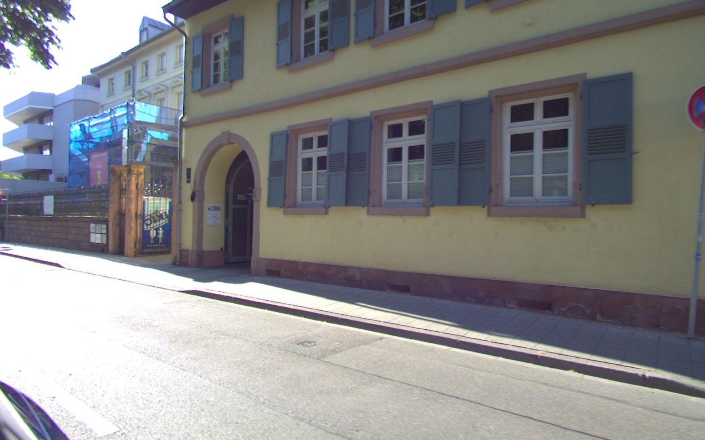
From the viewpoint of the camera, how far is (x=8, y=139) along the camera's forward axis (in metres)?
42.2

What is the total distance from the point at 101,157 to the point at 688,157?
2609 centimetres

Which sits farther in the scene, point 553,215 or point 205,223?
point 205,223

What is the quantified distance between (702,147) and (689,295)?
6.20 feet

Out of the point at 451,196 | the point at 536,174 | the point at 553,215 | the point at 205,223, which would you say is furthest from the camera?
the point at 205,223

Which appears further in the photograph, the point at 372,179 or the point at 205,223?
the point at 205,223

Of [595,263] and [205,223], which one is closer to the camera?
[595,263]

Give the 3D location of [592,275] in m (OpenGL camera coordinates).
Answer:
(3.56, -0.80, -6.07)

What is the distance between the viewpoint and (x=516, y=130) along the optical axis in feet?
23.1

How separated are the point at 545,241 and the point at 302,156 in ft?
20.0

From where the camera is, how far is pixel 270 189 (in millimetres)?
10676

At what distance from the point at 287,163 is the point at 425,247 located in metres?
4.36

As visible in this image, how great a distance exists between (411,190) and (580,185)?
3.18 meters

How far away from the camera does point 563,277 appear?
6.32m

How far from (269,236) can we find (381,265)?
3.54m

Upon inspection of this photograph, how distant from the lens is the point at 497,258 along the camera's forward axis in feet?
22.9

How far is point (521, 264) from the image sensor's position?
674 centimetres

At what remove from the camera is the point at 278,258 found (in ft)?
34.3

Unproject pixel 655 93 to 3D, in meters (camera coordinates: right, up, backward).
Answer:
(4.21, 1.71, -5.61)

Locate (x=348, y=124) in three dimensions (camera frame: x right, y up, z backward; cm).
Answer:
(-7, 204, -903)

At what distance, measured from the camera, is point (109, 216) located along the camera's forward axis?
54.5 ft

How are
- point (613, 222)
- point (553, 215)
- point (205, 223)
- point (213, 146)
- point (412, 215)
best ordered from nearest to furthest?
1. point (613, 222)
2. point (553, 215)
3. point (412, 215)
4. point (213, 146)
5. point (205, 223)

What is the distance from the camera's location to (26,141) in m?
38.9
